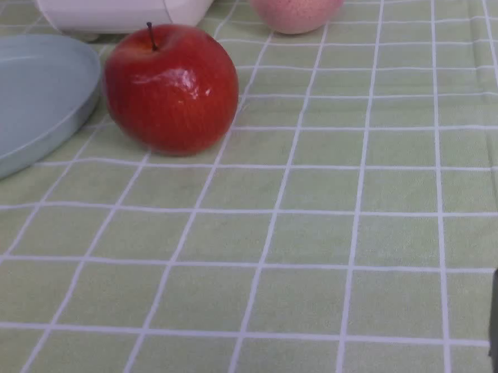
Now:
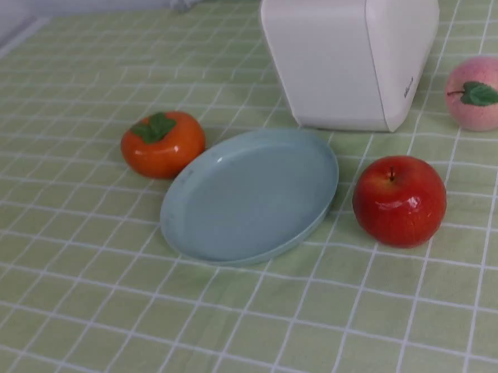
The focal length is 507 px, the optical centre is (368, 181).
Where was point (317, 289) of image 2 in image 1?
[49, 214]
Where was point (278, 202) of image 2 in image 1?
[11, 119]
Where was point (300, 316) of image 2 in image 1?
[16, 250]
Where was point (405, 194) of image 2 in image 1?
[171, 62]
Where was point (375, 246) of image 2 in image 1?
[145, 157]
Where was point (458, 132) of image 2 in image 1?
[268, 38]
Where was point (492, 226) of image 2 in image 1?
[302, 125]
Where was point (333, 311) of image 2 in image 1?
[68, 238]
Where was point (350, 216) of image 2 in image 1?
[115, 128]
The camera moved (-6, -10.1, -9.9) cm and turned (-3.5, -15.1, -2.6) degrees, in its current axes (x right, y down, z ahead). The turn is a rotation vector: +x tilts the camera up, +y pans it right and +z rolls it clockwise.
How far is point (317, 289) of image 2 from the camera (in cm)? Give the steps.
Same point in image 1: (49, 214)
Lens distortion: small
With the camera's turn undone = (49, 214) rotated by (3.5, 15.1, 2.6) degrees = (212, 171)
Disparity in y = 171 - 289 = -118 px
Pixels from centre = 171 - 181 = -10 px
Depth = (focal length · move down - pixels from centre · move ahead) / disparity = (507 · (-10.1) - (-10) · (-9.9)) / (-118) = (-5120.7 - 99) / (-118) = -5219.7 / (-118) = 44.2 cm
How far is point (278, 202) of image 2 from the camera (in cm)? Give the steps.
Same point in image 1: (11, 119)
Lens distortion: small
With the camera's turn undone = (11, 119) rotated by (3.5, 15.1, 2.6) degrees = (184, 86)
Disparity in y = 86 - 202 = -116 px
Pixels from centre = 86 - 181 = -95 px
Depth = (focal length · move down - pixels from centre · move ahead) / disparity = (507 · (-10.1) - (-95) · (-9.9)) / (-116) = (-5120.7 - 940.5) / (-116) = -6061.2 / (-116) = 52.3 cm
